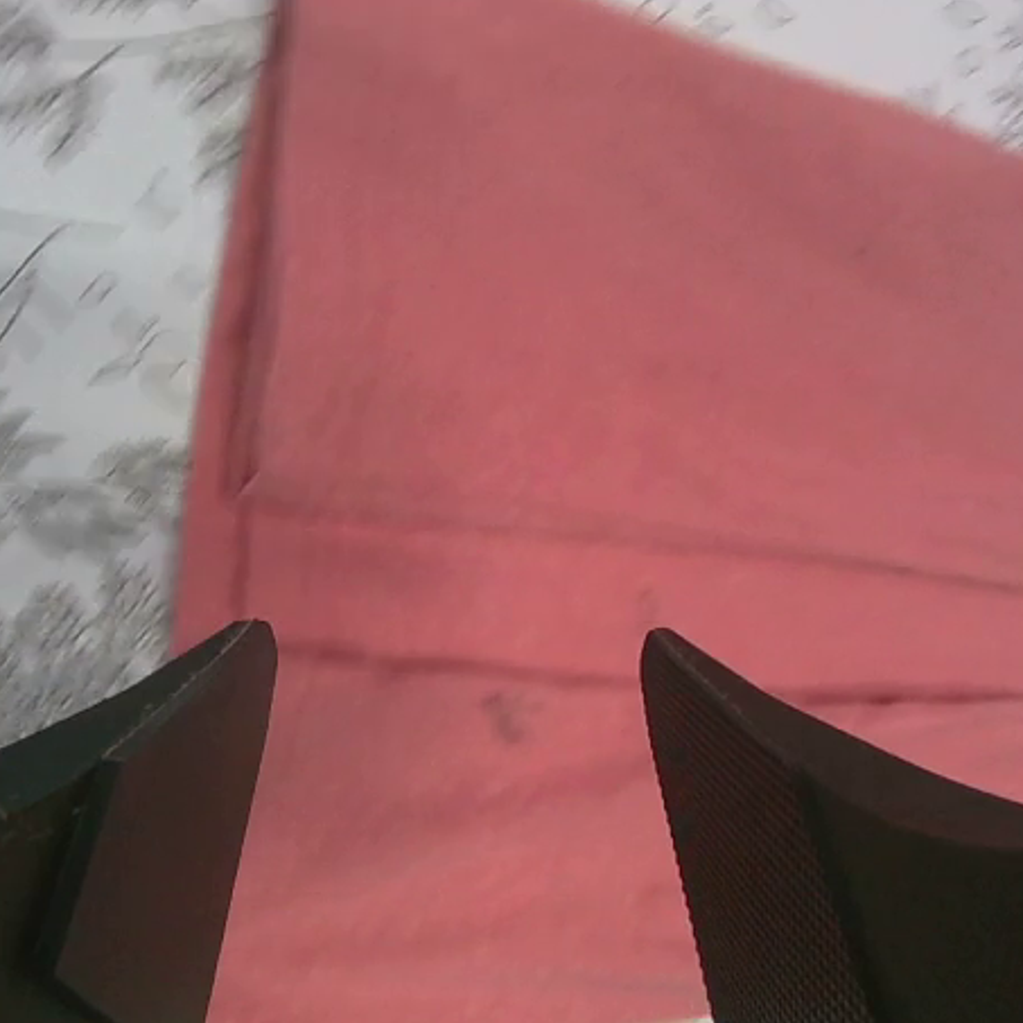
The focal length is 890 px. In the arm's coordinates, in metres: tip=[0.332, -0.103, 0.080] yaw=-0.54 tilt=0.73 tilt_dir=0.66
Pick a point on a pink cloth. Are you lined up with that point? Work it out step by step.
Pink cloth: at (624, 328)
Going straight down, the gripper lands at: (370, 564)
Error right in the image ≈ 0.062 m
Error up in the image ≈ 0.055 m
Image right, in the arm's axes = (cos(yaw), sin(yaw)) = (cos(-0.54), sin(-0.54)) = (0.858, -0.514)
Image up, in the arm's axes = (-sin(yaw), cos(yaw)) = (0.514, 0.858)
Move = error right × image right + error up × image up = 0.062 × (0.858, -0.514) + 0.055 × (0.514, 0.858) = (0.081, 0.015) m
Goal = tip + move = (0.332, -0.103) + (0.081, 0.015) = (0.413, -0.088) m
Length of the move = √(0.081² + 0.015²) = 0.082 m
Lined up (within 0.02 m)? 0.082 ≥ 0.02, so no
